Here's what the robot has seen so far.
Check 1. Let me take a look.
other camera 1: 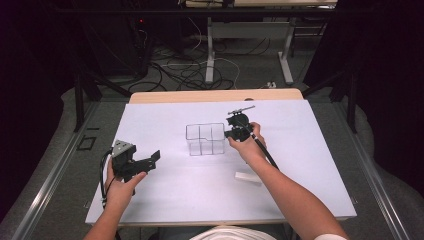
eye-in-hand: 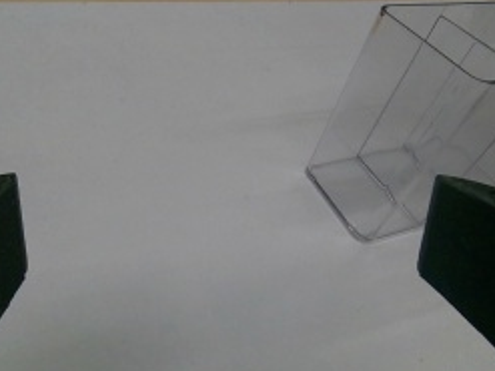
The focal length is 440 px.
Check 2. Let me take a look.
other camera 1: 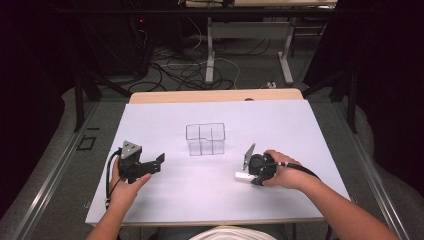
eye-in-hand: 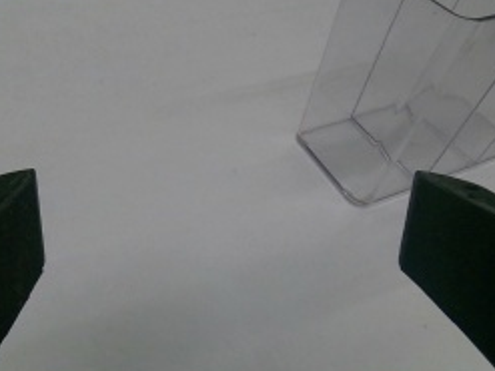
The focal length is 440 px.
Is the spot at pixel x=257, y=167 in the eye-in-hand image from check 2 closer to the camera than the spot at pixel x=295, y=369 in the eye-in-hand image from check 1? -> No
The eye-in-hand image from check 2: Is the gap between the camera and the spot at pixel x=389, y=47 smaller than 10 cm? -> No
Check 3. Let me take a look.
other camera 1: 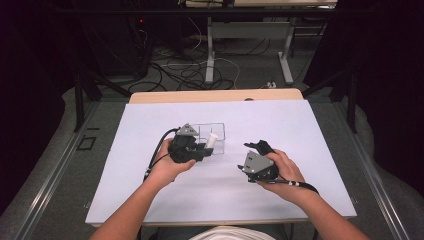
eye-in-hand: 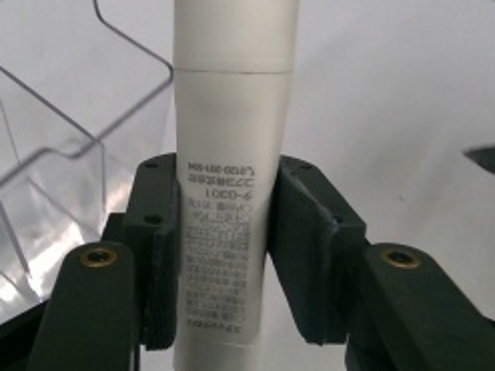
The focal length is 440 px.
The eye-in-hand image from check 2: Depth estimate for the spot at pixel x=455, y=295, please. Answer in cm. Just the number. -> 9.4
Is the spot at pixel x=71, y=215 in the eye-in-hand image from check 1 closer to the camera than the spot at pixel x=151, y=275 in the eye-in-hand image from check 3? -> No
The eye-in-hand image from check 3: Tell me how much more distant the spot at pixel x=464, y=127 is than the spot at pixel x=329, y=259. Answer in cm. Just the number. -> 25.3
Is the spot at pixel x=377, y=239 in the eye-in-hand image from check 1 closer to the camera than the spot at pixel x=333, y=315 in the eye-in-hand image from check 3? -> No
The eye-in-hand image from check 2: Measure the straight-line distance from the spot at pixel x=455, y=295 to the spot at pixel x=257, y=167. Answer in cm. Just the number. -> 15.4
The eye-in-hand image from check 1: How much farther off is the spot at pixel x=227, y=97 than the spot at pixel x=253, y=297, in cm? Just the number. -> 10.5
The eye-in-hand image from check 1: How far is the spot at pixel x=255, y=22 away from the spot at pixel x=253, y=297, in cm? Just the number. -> 27.5
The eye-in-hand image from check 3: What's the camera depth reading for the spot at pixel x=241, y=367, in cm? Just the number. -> 10.2
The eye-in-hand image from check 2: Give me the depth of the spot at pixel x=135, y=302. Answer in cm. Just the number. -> 17.7
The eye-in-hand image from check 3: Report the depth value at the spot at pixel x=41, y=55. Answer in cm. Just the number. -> 16.9
